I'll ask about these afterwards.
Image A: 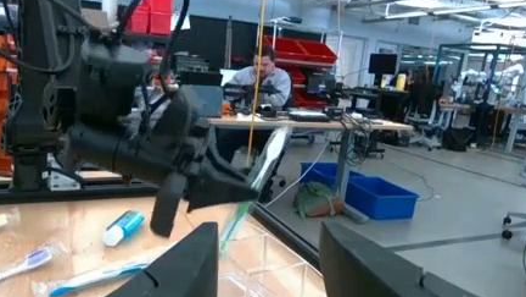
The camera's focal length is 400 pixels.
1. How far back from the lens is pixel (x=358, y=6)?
565 centimetres
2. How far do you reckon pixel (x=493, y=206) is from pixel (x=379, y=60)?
244 centimetres
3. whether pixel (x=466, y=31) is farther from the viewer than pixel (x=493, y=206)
yep
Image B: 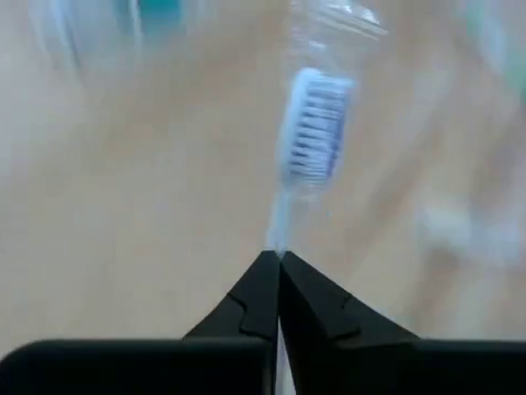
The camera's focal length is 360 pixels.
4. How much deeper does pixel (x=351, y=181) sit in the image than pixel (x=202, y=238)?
4 centimetres
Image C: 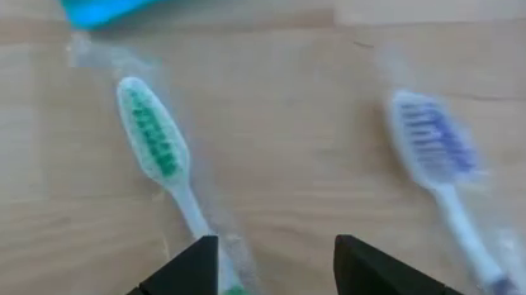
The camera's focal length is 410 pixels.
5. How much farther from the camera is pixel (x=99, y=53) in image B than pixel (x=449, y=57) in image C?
11 centimetres
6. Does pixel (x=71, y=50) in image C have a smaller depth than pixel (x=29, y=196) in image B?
yep
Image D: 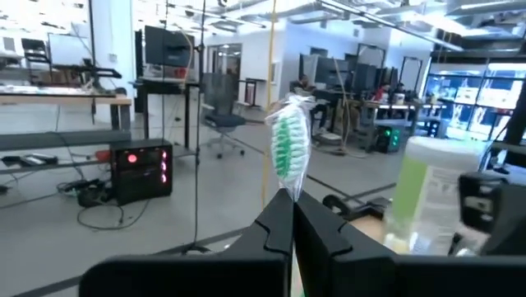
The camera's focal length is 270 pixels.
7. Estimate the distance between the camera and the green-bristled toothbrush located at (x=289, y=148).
10 centimetres
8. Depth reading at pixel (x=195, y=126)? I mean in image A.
45 centimetres
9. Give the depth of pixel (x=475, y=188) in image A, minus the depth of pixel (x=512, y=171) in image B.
404 centimetres
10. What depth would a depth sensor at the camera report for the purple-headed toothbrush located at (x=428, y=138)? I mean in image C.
13 centimetres
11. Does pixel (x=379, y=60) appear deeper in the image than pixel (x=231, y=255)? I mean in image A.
yep
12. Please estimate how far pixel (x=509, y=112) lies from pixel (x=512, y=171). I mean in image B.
6 centimetres
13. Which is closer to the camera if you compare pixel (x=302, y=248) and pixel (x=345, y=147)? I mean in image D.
pixel (x=302, y=248)
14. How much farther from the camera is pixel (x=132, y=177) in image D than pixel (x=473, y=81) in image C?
204 centimetres
